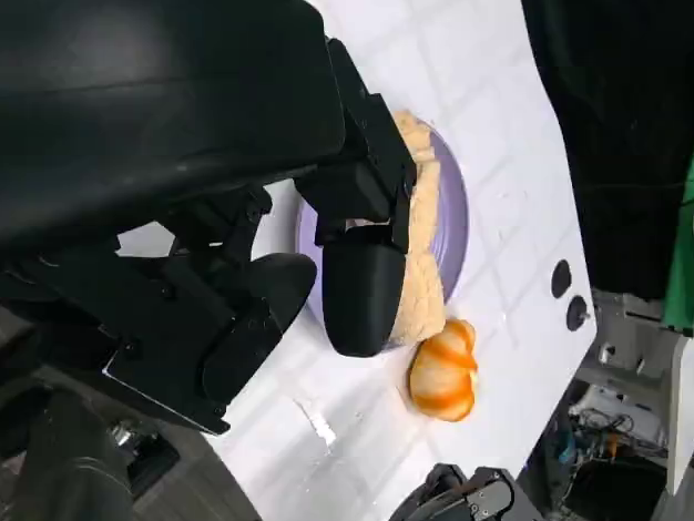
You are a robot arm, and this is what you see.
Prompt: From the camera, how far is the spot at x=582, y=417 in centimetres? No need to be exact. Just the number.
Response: 180

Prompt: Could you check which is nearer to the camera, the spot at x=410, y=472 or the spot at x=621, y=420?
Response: spot at x=410, y=472

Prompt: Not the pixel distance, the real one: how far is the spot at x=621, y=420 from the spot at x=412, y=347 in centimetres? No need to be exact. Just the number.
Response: 187

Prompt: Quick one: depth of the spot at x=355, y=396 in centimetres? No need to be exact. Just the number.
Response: 39

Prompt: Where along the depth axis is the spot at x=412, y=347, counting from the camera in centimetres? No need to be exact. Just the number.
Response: 43

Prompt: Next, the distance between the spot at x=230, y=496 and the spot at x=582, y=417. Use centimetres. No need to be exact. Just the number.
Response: 149

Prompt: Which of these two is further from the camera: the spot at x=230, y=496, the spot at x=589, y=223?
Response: spot at x=230, y=496

